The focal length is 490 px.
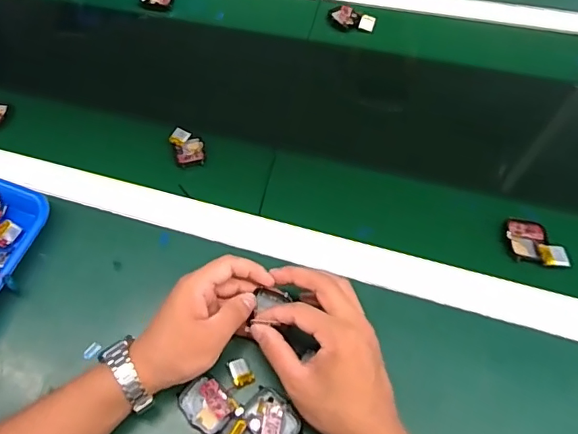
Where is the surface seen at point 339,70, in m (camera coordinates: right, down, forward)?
(0.107, -0.336, 1.118)

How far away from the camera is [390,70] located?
109.3cm

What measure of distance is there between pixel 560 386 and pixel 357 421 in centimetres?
18.9

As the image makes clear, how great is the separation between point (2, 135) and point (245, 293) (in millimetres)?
395

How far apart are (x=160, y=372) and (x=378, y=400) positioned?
0.162 meters

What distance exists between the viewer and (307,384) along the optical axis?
0.397 meters

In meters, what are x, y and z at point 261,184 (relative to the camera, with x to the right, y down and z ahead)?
(-0.035, -0.039, 0.563)

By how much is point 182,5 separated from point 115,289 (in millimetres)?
465

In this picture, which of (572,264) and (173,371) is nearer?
(173,371)

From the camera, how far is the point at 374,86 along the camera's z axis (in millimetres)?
1115

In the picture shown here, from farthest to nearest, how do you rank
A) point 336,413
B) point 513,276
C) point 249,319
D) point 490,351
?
point 513,276, point 490,351, point 249,319, point 336,413

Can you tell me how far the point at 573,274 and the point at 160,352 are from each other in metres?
0.389

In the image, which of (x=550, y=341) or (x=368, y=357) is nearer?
(x=368, y=357)

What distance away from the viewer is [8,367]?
0.435m

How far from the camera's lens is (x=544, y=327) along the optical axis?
49.6cm

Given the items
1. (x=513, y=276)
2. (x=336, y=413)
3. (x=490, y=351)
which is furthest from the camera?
(x=513, y=276)

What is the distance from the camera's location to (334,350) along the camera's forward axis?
38.8cm

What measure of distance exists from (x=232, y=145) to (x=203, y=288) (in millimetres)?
215

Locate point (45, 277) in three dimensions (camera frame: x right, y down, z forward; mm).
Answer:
(-248, 63, 470)

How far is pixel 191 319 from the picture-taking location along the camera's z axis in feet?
1.324

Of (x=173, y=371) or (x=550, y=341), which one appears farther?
(x=550, y=341)

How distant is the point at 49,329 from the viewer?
0.455 meters

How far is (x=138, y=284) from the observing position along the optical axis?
494 millimetres
